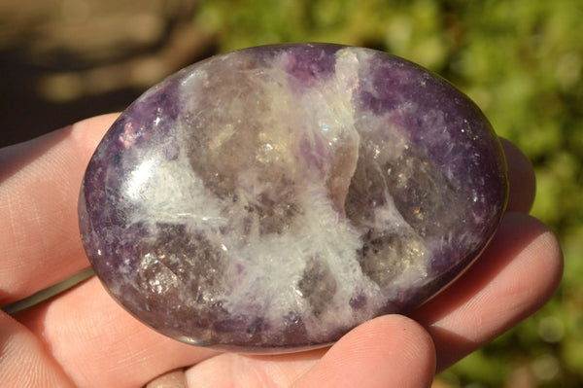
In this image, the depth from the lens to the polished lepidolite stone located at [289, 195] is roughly 6.3 inches.
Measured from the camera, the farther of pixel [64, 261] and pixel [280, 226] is pixel [64, 261].
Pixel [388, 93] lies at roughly 6.4 inches from the camera.
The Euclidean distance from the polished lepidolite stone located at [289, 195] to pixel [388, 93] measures 0.9 inches.
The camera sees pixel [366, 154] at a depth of 6.3 inches.
